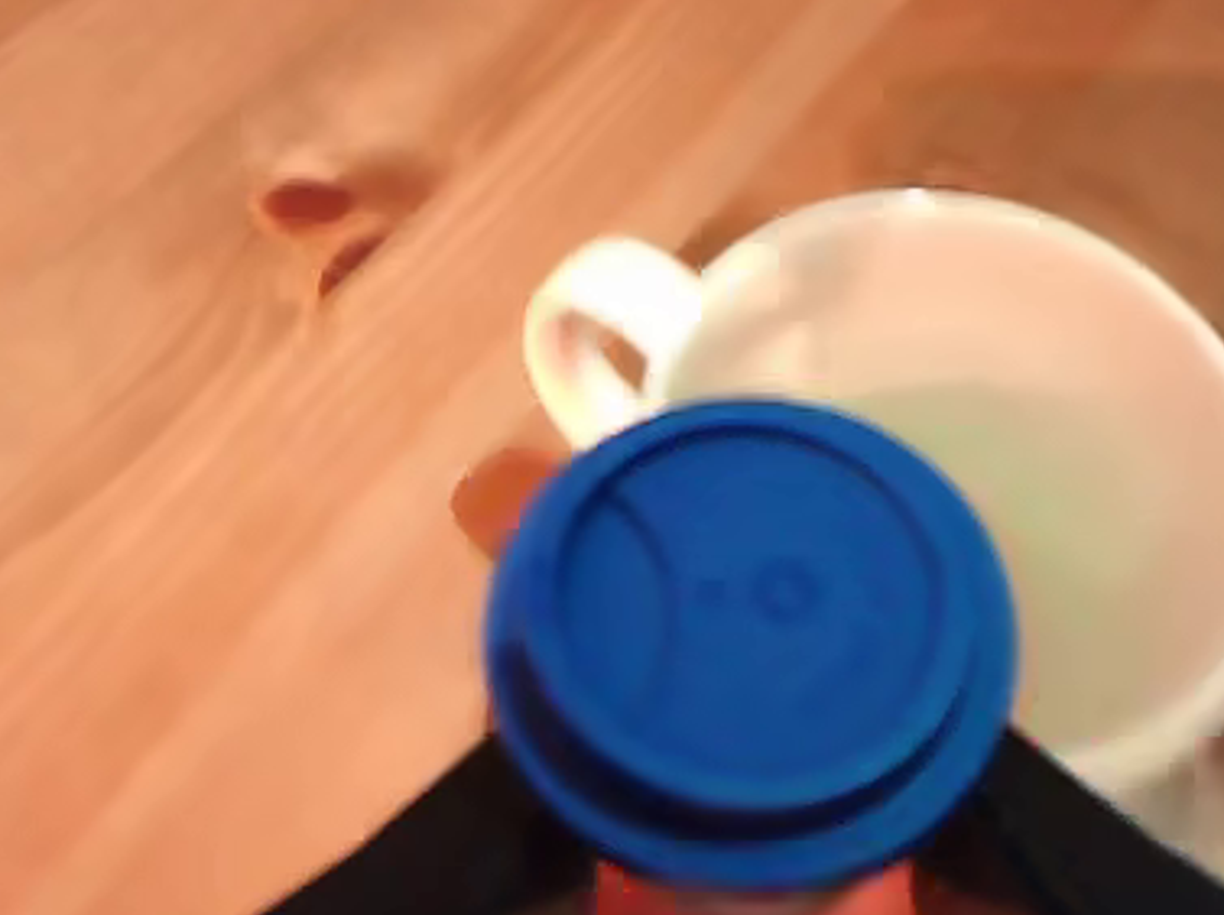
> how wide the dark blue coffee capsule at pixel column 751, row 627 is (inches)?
1.4 in
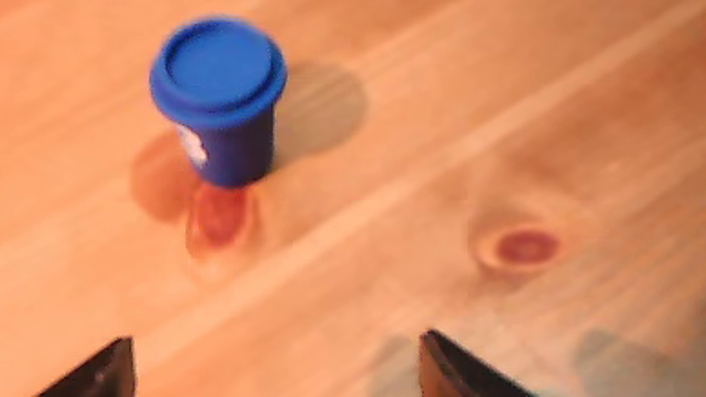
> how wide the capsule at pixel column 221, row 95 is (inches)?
1.3 in
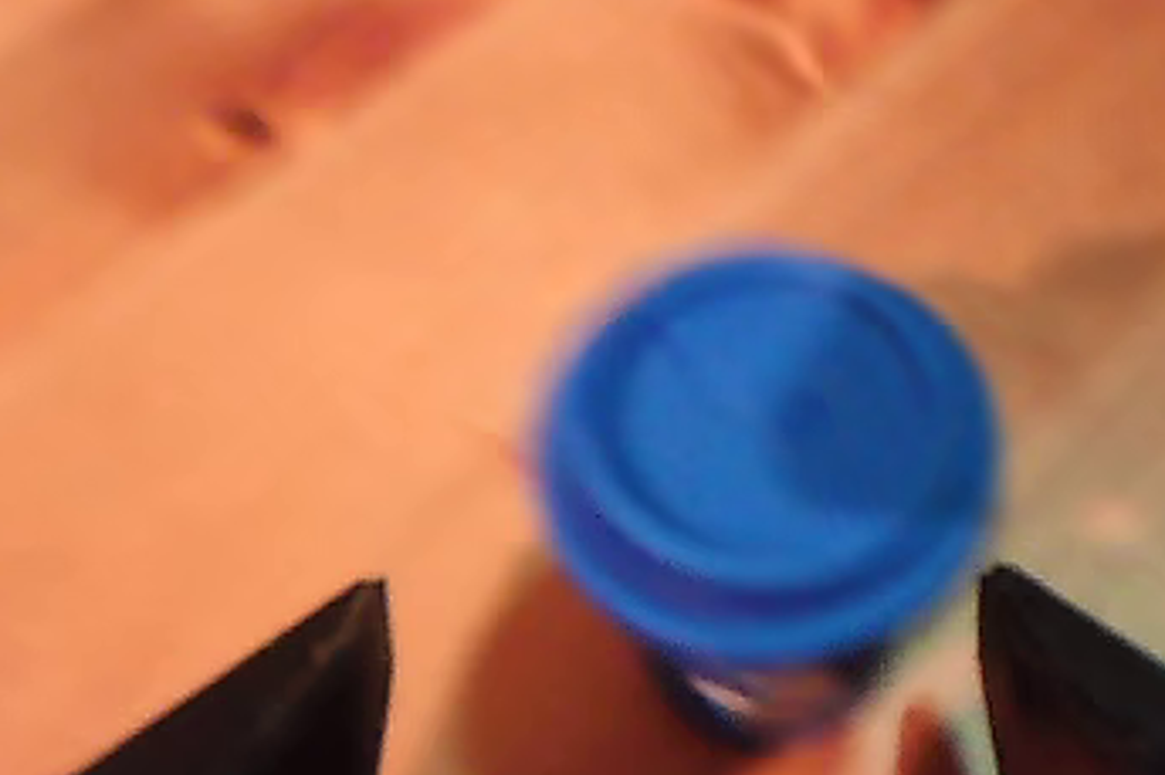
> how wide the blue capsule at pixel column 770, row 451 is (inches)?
1.3 in
